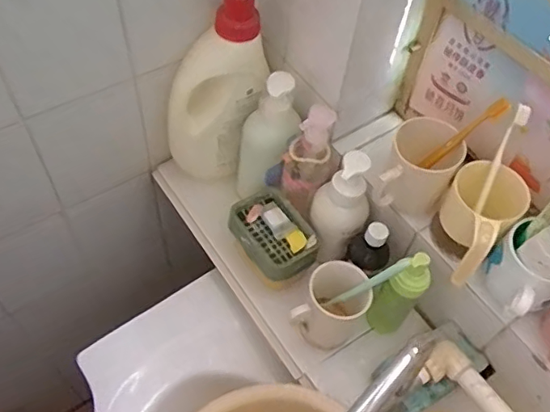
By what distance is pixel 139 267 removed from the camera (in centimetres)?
103.2

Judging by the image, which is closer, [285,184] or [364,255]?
[364,255]

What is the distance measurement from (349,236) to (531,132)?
10.00 inches

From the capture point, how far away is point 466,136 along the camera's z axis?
636 millimetres

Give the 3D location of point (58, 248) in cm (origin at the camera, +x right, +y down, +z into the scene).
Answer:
(-36.1, 7.1, 88.7)

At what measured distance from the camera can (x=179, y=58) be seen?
72.4 centimetres

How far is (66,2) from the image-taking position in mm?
541

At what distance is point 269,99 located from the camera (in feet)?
2.361

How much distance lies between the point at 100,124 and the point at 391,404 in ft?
1.719

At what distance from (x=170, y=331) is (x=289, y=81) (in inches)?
14.96

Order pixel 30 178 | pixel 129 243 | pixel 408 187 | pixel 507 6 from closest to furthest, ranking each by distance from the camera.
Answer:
pixel 507 6 < pixel 408 187 < pixel 30 178 < pixel 129 243

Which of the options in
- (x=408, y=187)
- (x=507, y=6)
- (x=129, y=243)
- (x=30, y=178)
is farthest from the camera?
(x=129, y=243)

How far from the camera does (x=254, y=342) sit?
0.748 m

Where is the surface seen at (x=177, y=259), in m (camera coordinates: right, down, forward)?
(-0.195, 0.108, 1.065)

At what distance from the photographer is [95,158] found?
788 millimetres

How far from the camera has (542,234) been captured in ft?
1.751

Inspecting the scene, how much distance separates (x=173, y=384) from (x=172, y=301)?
11.7cm

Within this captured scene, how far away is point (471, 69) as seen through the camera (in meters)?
0.646

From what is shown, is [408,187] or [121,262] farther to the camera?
[121,262]

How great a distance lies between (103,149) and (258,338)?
35.6 centimetres

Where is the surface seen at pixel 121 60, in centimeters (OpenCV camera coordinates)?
(-19.0, -18.0, 66.1)

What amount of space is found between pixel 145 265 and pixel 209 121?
0.404 metres

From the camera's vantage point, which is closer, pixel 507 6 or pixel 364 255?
pixel 507 6
